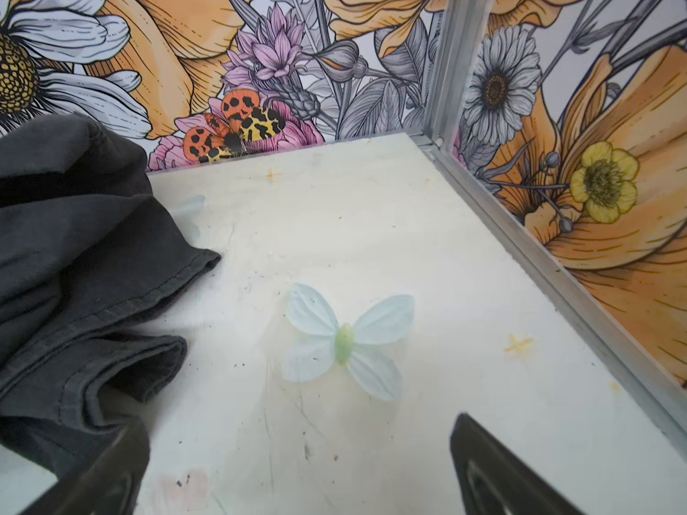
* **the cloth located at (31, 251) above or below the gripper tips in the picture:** above
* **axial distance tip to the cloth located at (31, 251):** 4.5 in
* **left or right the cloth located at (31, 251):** left
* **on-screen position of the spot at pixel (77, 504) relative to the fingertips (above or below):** below
